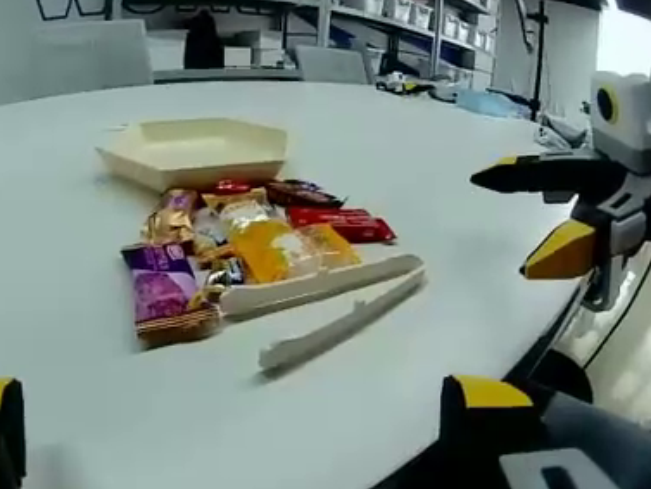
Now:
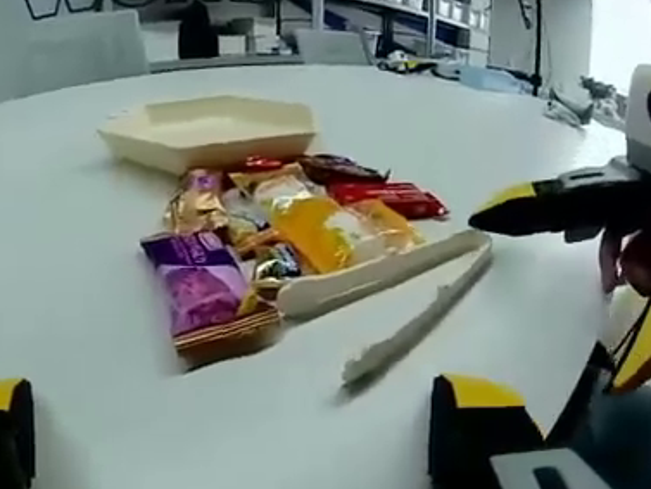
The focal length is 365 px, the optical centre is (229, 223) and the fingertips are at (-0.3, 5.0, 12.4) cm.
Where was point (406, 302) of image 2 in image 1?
[331, 312]
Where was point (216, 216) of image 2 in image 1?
[184, 232]
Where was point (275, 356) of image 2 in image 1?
[212, 345]
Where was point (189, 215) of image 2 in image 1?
[163, 229]
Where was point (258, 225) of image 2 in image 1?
[217, 241]
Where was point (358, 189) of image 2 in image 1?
[312, 213]
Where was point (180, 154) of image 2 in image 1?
[162, 175]
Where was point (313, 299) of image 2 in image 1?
[249, 304]
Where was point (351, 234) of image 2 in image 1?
[292, 253]
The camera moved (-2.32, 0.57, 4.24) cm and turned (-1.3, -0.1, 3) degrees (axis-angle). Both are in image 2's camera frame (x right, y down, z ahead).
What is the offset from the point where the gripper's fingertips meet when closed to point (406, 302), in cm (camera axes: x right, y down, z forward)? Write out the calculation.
Match in image 1: (331, 312)
Lens distortion: too large to triangulate
Estimated depth: about 15.8 cm
Right of the camera: about 8.5 cm
Down from the camera: about 3.8 cm
Offset = (right, down, depth) - fingertips = (8.5, 3.8, 15.8) - (-0.3, 5.0, 12.4) = (8.8, -1.2, 3.4) cm
Would the fingertips close on that exact spot? no
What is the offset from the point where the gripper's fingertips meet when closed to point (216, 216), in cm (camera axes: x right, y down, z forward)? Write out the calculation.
Match in image 1: (184, 232)
Lens distortion: small
Corrected for the turn = (184, 232) rotated by (1.3, 0.1, -3) degrees = (185, 226)
Shift in x = 185 - 216 = -31 px
Pixels from centre = 185 - 229 = -44 px
Depth = (focal length * move right - pixels from centre * move ahead) / shift = (365 * (-2.32) - (-44) * 4.24) / (-31) = (-846.8 - (-186.56)) / (-31) = -660.24 / (-31) = 21.3 cm
Right of the camera = (x - centre x) * depth / focal length = (216 - 229) * 21.3 / 365 = -0.8 cm
Down from the camera = (y - centre y) * depth / focal length = (216 - 223) * 21.3 / 365 = -0.4 cm
Offset = (right, down, depth) - fingertips = (-0.8, -0.4, 21.3) - (-0.3, 5.0, 12.4) = (-0.5, -5.4, 8.9) cm
Would the fingertips close on that exact spot? no
